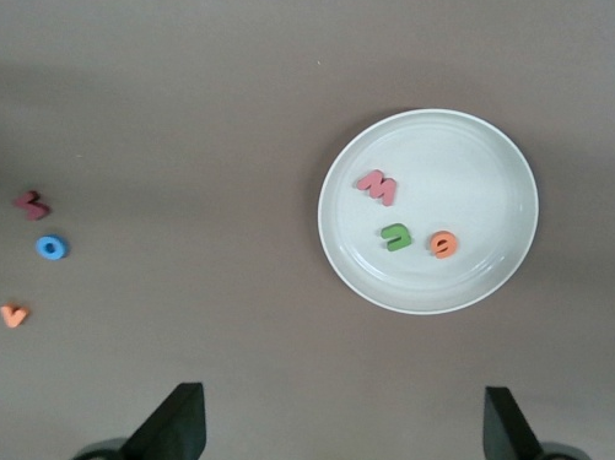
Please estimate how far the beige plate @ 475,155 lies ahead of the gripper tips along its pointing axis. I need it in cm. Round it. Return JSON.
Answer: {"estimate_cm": 27}
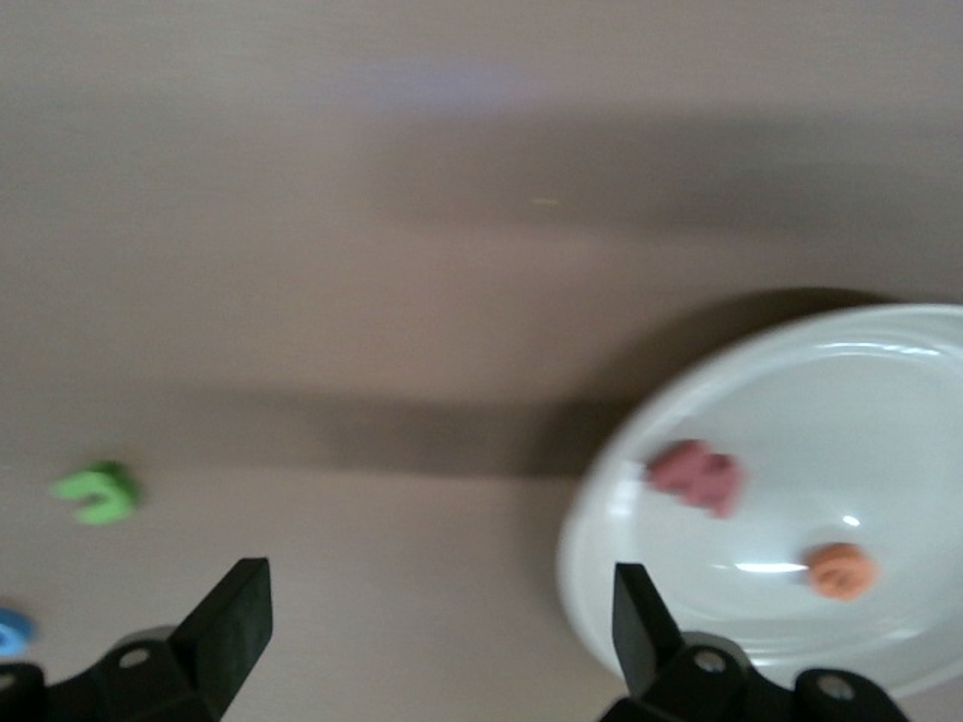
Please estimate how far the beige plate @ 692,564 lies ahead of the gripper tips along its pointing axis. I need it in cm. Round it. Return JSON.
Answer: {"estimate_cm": 8}
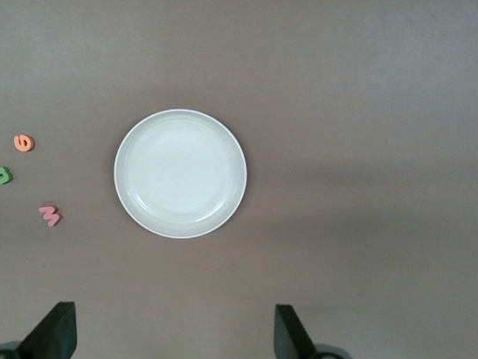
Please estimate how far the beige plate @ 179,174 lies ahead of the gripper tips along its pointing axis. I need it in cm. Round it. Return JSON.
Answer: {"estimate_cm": 37}
